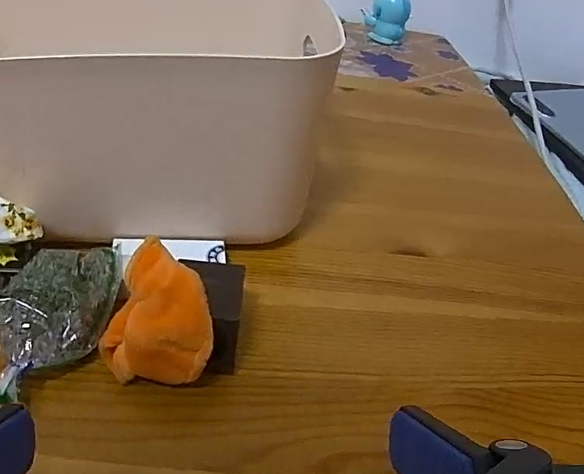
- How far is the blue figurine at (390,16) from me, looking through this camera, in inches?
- The camera is 24.8 inches from the blue figurine at (390,16).
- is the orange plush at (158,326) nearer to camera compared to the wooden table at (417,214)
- yes
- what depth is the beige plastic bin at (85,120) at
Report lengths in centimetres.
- 24.6 centimetres or so.
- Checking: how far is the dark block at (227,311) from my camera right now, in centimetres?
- Its depth is about 24.1 centimetres.
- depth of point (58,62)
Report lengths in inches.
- 8.8 inches or so.
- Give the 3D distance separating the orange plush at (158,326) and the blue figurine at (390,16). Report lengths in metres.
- 0.529 metres
